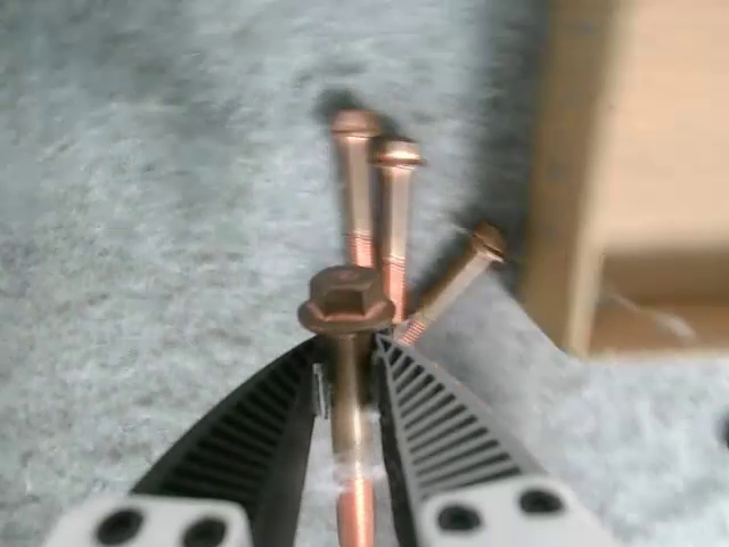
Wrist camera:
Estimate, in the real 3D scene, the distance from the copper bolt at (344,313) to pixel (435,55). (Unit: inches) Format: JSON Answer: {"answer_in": 5.1}
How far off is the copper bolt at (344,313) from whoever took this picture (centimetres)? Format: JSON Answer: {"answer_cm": 11.1}
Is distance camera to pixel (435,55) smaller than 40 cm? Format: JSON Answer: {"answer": true}
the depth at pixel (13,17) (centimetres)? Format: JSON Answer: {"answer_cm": 18.7}
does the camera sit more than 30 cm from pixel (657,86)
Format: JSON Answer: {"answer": false}
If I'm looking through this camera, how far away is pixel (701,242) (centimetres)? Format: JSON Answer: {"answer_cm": 21.9}
